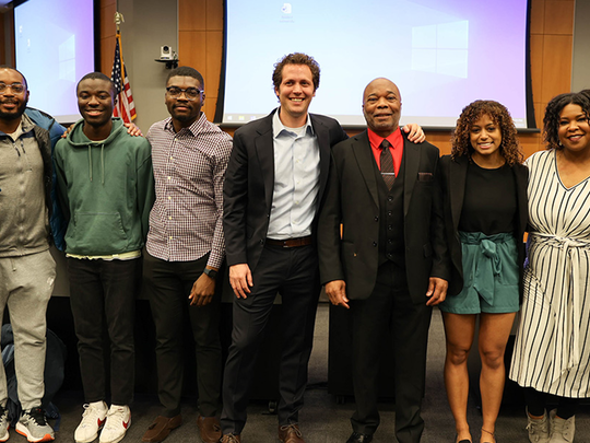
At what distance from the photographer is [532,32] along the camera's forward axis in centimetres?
499

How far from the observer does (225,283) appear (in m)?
2.49

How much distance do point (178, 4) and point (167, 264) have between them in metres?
3.98

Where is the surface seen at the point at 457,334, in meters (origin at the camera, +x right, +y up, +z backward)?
(0.74, -0.51, -2.13)

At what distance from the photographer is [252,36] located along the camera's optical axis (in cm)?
526

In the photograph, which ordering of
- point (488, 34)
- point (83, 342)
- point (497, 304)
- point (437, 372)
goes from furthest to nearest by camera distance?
point (488, 34) → point (437, 372) → point (83, 342) → point (497, 304)

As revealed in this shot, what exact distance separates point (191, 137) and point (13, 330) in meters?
1.31

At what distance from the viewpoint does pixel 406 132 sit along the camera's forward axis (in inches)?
84.8

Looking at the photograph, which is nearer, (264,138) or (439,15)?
(264,138)

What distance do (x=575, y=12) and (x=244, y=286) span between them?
4939 millimetres

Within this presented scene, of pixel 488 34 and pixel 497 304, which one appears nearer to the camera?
pixel 497 304

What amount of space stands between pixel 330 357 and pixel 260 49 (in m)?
3.73

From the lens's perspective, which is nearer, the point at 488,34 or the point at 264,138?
the point at 264,138

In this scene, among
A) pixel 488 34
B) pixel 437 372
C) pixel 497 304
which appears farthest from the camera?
pixel 488 34

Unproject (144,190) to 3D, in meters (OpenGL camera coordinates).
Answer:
(-0.74, 0.15, -2.43)

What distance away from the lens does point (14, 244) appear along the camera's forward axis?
7.87ft

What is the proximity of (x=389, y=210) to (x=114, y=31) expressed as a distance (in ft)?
16.5

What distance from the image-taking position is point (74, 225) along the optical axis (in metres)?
2.41

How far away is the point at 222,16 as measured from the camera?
5301 millimetres

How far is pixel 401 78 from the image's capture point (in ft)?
17.0

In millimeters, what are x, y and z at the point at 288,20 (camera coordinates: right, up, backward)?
(-60, 2181, -5197)

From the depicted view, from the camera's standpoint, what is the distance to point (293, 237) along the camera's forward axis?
2.18m

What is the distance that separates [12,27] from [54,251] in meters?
7.29
